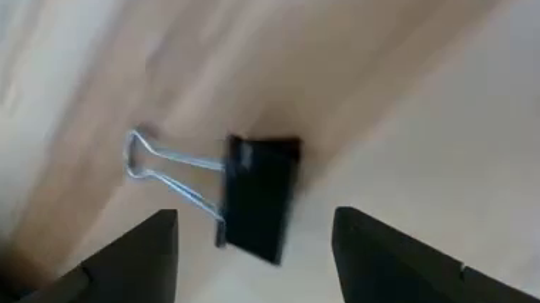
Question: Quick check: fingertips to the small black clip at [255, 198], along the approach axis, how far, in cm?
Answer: around 2.1 centimeters

